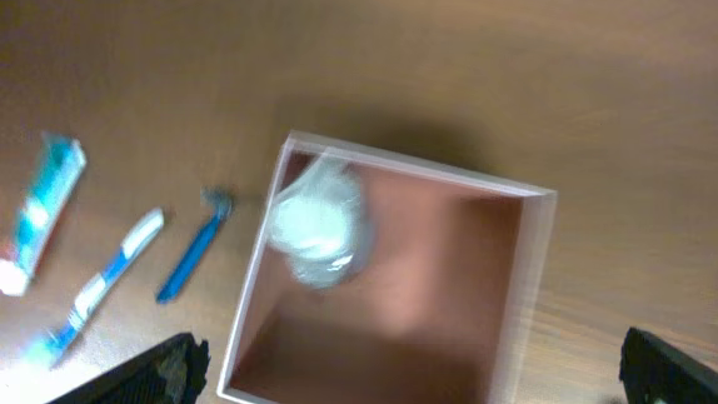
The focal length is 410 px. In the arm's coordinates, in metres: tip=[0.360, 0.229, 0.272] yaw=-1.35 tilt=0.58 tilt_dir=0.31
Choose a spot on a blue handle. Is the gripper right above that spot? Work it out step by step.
Blue handle: at (170, 288)
Spot straight below the gripper: (415, 290)
Error right in the image ≈ -0.231 m
Error up in the image ≈ 0.000 m
Image right, in the arm's axes = (cos(yaw), sin(yaw)) = (cos(-1.35), sin(-1.35)) = (0.219, -0.976)
Image up, in the arm's axes = (-sin(yaw), cos(yaw)) = (0.976, 0.219)
Move = error right × image right + error up × image up = -0.231 × (0.219, -0.976) + 0.000 × (0.976, 0.219) = (-0.051, 0.225) m
Goal = tip + move = (0.360, 0.229) + (-0.051, 0.225) = (0.309, 0.454) m
Distance to move = √((-0.051)² + 0.225²) = 0.231 m
Lined up (within 0.02 m)? 0.231 ≥ 0.02, so no
